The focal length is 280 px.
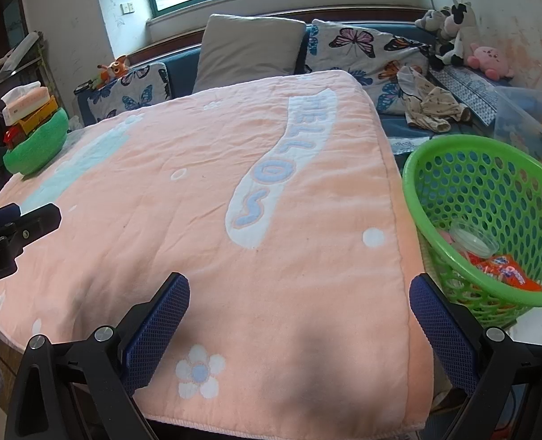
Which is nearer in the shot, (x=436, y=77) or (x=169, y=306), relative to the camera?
(x=169, y=306)

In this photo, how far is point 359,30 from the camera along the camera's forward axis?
3.264ft

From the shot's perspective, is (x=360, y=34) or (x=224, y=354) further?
(x=360, y=34)

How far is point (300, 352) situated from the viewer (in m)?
0.184

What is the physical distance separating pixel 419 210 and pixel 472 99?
95.8 centimetres

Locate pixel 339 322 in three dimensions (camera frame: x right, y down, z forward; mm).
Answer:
(50, 79, 193)

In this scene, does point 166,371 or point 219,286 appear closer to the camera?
point 166,371

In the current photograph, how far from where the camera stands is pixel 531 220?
0.274 metres

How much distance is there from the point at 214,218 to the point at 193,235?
0.031 meters

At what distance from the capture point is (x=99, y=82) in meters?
1.322

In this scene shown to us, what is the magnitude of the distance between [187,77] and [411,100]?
1.120 m

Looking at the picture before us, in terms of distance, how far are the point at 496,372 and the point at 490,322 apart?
0.254 m

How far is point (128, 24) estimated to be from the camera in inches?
55.10

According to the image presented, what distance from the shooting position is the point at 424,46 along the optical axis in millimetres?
973

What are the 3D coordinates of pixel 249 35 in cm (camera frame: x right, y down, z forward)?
(-12.2, -85.7, 107.7)

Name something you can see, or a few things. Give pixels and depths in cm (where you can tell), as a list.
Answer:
- orange wrapper [507,272]: 23.7 cm
- clear lid [473,238]

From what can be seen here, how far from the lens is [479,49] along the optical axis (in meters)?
0.738

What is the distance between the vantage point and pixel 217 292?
0.235 m
